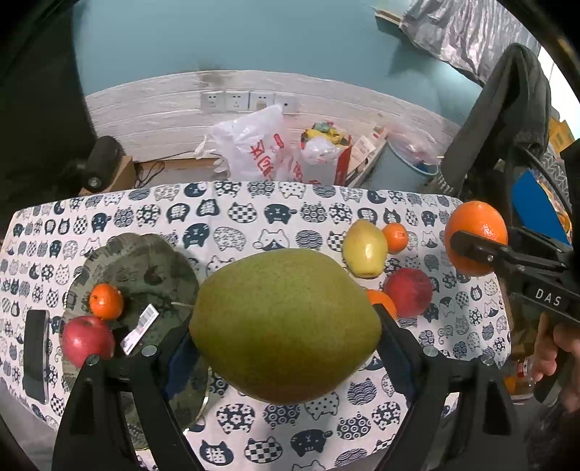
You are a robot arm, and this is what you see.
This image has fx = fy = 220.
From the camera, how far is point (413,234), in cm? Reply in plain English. The range from the camera to point (413,234) is 37 cm.
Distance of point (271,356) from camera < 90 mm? yep
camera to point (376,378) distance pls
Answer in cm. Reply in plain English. From where the picture was taken, point (376,378) is about 24 cm away.
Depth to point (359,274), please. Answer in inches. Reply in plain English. From the viewpoint of this photo, point (359,274) is 11 in away.
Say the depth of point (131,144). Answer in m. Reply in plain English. Along the camera's viewing axis, point (131,144) is 0.68 m out.
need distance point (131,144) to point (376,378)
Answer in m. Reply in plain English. The 3D distance between point (131,144) and point (376,378) comes to 1.07 m.
